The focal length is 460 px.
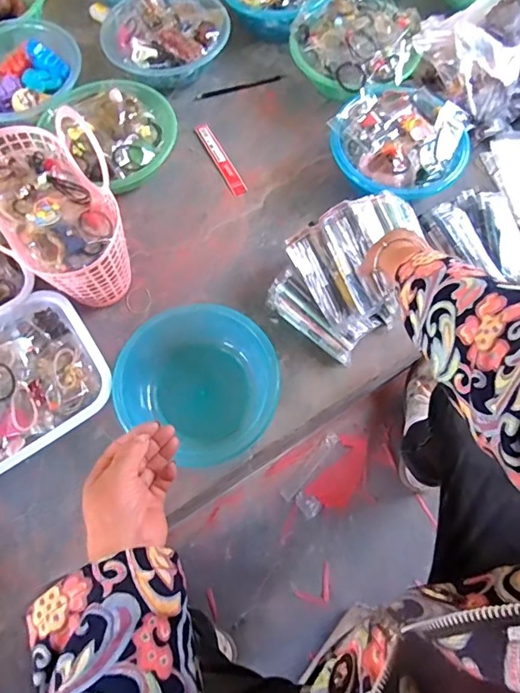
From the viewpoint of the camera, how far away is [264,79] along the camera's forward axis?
37.29 inches

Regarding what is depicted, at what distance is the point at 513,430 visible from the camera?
0.294 m

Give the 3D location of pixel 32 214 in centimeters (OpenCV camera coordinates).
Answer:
(-31.5, -18.4, 63.8)

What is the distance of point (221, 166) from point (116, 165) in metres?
0.188

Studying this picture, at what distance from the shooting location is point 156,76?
863 millimetres

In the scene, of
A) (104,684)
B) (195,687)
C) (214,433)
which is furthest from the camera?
(214,433)

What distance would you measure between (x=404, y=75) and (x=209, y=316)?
23.32 inches

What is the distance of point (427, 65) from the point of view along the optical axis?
893mm

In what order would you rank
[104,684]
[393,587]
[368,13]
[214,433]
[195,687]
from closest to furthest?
[104,684], [195,687], [214,433], [393,587], [368,13]

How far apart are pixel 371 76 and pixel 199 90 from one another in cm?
33.2

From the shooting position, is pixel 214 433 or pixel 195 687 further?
pixel 214 433

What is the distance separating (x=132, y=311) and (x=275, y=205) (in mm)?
313

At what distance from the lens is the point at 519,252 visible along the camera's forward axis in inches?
29.51

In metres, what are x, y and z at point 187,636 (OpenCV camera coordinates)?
(-0.053, 0.212, 0.337)

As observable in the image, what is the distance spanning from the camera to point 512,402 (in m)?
0.297

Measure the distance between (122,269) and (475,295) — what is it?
0.492 meters

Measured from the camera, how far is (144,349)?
65.3 centimetres

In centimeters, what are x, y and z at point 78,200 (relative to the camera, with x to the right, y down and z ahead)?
(-25.7, -20.6, 65.2)

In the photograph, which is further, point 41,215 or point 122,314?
point 122,314

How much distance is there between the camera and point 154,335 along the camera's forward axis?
0.656 metres

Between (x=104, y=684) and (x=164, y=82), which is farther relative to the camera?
(x=164, y=82)

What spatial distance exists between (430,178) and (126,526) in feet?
2.300

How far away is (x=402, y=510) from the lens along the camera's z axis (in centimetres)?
81.3
